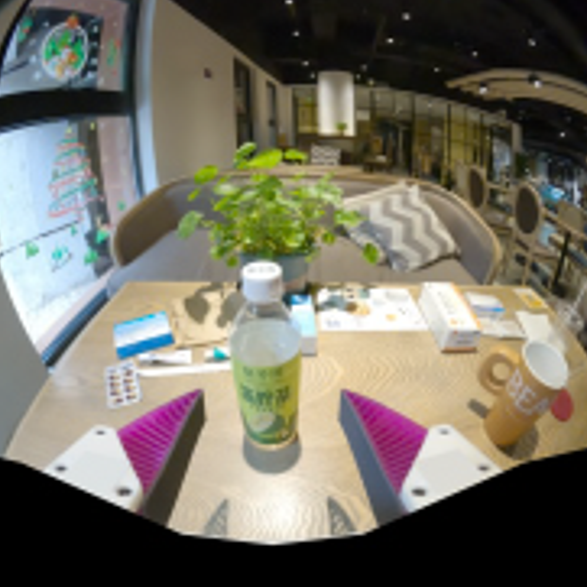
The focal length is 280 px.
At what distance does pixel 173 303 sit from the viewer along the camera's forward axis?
18.31 inches

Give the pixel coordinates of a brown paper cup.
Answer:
(539, 377)

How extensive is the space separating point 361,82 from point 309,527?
6565mm

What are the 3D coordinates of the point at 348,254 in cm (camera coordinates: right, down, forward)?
(25.4, -17.7, 127.8)

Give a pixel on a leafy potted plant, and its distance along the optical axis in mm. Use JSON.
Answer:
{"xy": [277, 218], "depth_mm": 439}

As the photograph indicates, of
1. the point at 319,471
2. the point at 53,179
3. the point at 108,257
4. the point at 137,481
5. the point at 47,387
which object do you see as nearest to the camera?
the point at 137,481

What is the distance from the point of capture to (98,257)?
120.3cm

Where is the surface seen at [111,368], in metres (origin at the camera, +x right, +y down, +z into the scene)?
(-0.295, 0.125, 0.383)

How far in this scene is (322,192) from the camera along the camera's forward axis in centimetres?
45.1

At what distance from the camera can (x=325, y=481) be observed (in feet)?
0.842

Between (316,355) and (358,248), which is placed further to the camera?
(358,248)

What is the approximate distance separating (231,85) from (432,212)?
2.896 metres

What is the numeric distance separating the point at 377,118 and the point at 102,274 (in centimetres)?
594.3

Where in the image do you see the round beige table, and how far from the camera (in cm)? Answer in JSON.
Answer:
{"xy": [397, 364], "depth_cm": 41.4}

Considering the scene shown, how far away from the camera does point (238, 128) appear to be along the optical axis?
11.037ft

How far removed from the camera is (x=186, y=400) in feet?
0.412

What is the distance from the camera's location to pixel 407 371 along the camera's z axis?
0.400 m

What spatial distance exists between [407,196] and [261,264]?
1298 millimetres

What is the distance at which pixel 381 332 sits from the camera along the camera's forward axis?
0.484 meters

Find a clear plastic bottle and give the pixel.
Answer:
(267,361)

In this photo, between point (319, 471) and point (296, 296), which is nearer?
point (319, 471)
